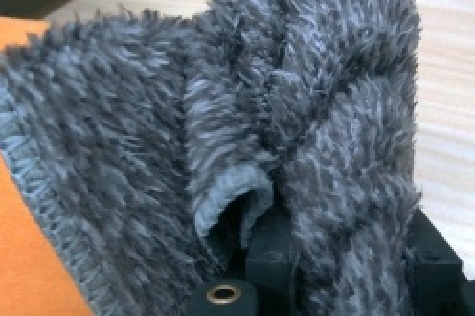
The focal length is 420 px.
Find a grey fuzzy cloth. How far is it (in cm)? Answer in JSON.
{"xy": [169, 119], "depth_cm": 9.3}
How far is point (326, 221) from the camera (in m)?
0.078
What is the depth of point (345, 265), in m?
0.077
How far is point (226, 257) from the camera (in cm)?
9.0
